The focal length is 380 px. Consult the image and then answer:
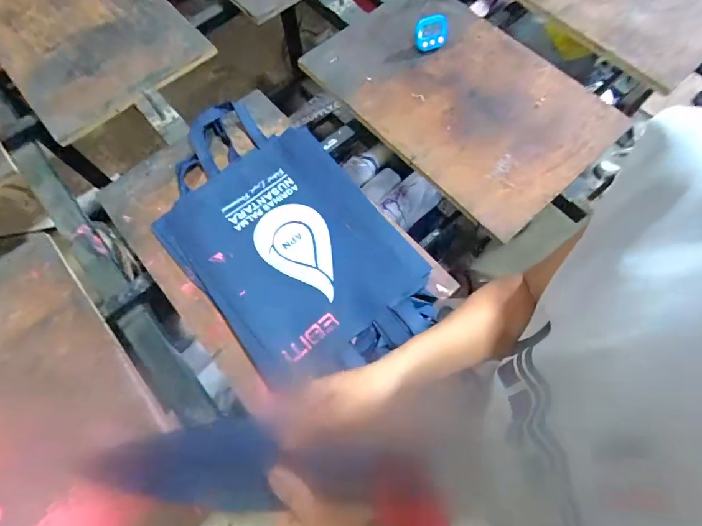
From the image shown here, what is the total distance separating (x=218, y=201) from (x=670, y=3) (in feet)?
4.212

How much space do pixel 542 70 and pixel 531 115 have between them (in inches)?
5.08

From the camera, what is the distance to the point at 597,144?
764 mm

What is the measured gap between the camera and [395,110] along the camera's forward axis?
2.486 feet

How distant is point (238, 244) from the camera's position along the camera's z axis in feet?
2.238

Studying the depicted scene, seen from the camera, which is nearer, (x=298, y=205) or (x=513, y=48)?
(x=298, y=205)

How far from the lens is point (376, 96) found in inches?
30.65

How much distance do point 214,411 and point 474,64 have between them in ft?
2.981

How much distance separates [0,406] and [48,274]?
0.226 meters

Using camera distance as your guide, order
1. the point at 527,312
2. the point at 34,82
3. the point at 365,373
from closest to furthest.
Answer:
the point at 365,373, the point at 527,312, the point at 34,82

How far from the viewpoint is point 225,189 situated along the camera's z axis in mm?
716

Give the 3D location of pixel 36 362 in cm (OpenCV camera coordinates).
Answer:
(-53.9, 17.0, 64.6)

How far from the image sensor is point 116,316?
758mm

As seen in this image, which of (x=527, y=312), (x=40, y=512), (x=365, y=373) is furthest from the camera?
(x=40, y=512)

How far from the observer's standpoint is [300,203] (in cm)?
69.7

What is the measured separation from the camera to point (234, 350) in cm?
62.5

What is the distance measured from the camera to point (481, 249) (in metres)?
0.802

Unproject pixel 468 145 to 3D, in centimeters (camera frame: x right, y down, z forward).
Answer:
(23.8, -23.8, 76.2)

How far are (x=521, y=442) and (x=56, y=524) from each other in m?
0.672

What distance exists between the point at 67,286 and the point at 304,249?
43.0 centimetres

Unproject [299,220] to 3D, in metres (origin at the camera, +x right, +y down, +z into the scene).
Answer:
(-0.095, -0.078, 0.690)

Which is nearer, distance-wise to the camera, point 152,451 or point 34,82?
point 152,451

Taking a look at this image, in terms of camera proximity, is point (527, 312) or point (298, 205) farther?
point (298, 205)
